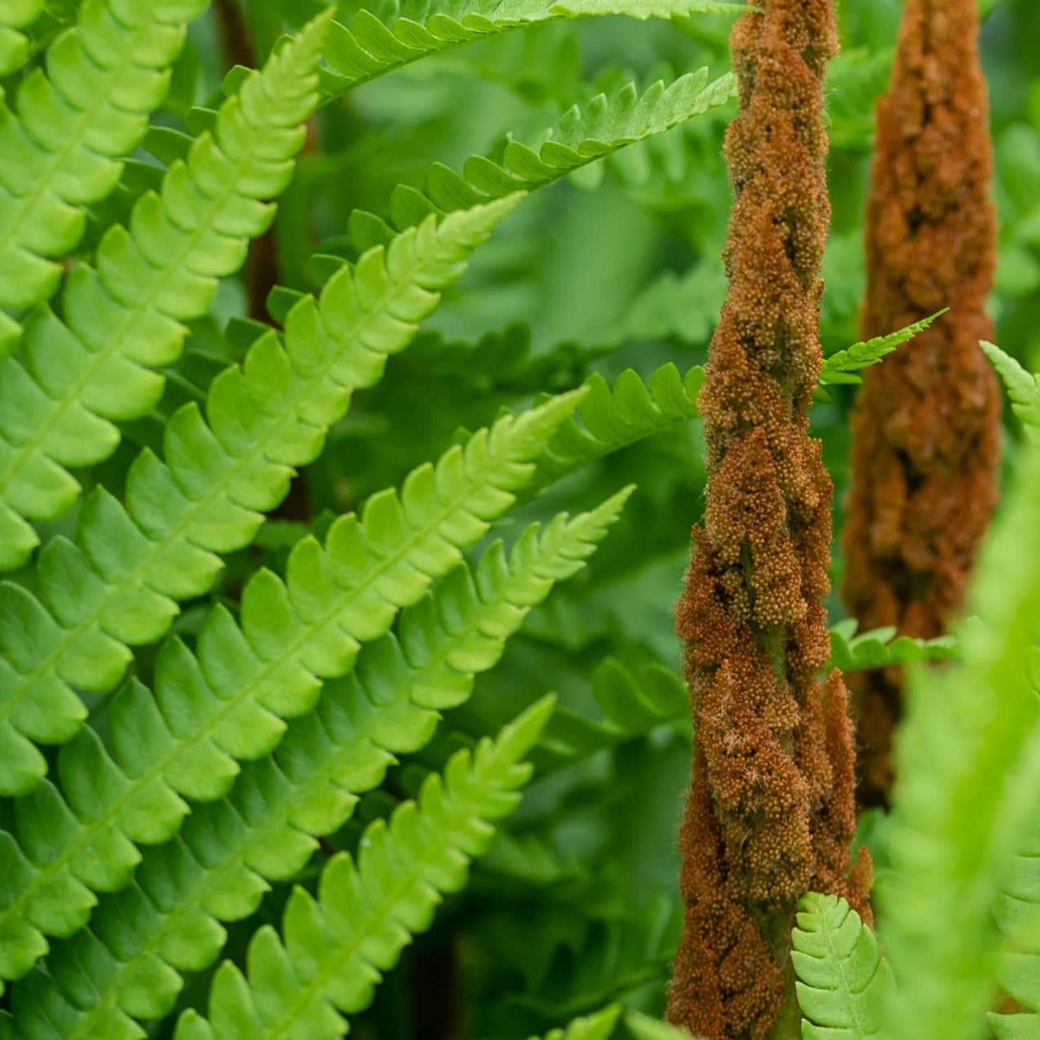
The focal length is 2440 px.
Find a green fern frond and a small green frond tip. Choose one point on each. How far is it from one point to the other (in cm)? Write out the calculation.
Green fern frond: at (80, 374), depth ≈ 28.8 cm
Small green frond tip: at (868, 354), depth ≈ 30.2 cm
Offset in the image plane ≈ 9.5 cm
Depth offset = 30.2 − 28.8 = 1.4 cm
Straight-line distance = √(offset in the image plane² + depth offset²) = √(9.5² + 1.4²) = 9.6 cm
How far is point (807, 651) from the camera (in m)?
0.296
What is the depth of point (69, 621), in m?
0.292
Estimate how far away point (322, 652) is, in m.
0.284
